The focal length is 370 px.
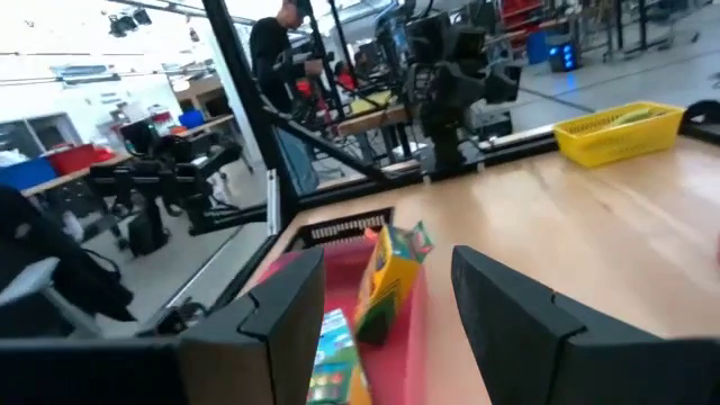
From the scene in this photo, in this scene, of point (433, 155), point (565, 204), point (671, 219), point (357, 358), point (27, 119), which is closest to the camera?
point (357, 358)

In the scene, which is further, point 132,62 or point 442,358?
point 132,62

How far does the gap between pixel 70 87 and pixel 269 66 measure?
331.3cm

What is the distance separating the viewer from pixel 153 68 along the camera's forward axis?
4.59m

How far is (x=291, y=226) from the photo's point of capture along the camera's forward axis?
75.6 cm

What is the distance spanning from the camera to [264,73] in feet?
6.79

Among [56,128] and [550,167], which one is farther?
[56,128]

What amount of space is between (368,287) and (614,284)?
23.1 cm

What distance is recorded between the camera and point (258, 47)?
6.752 ft

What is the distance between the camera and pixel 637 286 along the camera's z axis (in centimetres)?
32.7

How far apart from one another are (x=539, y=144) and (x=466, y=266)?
2.307 feet

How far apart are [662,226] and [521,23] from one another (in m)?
6.38

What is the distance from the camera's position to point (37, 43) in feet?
12.54

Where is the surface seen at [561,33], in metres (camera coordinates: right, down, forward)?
(3.144, -2.583, 5.601)

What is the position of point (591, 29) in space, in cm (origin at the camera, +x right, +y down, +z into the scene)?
(353.2, -258.8, 549.7)

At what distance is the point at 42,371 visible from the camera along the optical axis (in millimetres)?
34

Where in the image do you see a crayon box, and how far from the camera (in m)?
(393, 270), 0.323 m

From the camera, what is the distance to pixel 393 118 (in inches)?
77.73
